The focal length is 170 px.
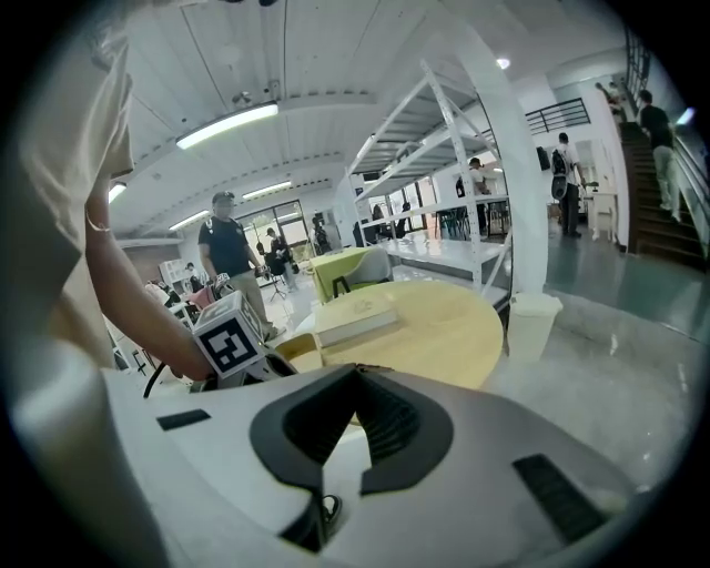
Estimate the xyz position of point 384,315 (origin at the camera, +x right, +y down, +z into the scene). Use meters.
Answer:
(0.075, 0.100, 0.436)

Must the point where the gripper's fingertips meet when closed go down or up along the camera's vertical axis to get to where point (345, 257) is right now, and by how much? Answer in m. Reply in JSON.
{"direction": "up", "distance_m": 0.234}

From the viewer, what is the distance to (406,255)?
65.91 inches

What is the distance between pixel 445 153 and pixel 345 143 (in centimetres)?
286.7

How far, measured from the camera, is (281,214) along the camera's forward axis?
4.616 metres

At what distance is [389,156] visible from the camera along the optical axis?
6.482 ft

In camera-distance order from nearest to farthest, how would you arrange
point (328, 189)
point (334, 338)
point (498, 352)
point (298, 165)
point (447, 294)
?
point (498, 352)
point (334, 338)
point (447, 294)
point (298, 165)
point (328, 189)

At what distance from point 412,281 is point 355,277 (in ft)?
2.628

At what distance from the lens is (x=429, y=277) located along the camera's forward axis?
6.846 ft

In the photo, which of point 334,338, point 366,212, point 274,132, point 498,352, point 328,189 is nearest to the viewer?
point 498,352

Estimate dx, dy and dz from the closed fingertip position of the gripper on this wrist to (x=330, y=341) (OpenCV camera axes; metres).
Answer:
(-0.060, 0.110, 0.308)

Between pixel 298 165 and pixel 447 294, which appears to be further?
pixel 298 165

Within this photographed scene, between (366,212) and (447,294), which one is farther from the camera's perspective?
(366,212)

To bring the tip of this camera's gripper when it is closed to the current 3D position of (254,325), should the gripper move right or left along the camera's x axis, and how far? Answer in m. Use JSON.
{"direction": "left", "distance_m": 0.123}

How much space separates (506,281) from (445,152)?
1.303 meters

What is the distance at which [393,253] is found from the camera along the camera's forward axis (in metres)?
1.902

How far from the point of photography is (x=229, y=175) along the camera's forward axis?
2653 millimetres

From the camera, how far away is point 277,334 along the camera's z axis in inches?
83.03

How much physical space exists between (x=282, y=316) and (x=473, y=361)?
9.166ft

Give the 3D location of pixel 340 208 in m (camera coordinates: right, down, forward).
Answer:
(-0.515, -2.256, 5.143)

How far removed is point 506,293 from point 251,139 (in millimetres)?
3865

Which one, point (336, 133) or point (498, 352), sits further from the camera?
point (336, 133)

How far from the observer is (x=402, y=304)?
0.529m

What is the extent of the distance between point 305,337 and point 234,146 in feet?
10.667

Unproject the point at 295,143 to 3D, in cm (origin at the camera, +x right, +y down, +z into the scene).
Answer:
(-112.9, -251.5, 253.4)

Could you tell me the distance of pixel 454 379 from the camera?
9.19 inches

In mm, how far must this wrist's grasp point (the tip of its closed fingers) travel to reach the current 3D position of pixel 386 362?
254
